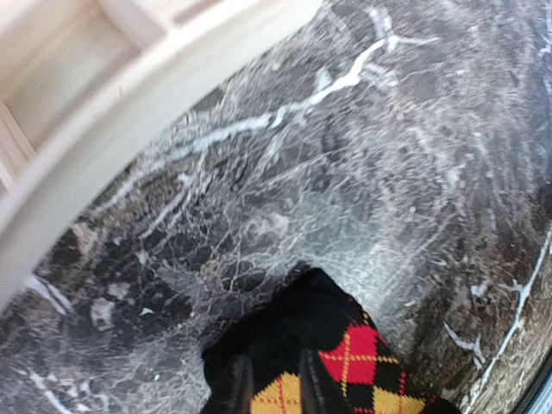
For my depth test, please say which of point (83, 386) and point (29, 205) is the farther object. point (83, 386)
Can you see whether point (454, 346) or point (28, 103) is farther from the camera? point (454, 346)
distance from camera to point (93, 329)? 4.6 inches
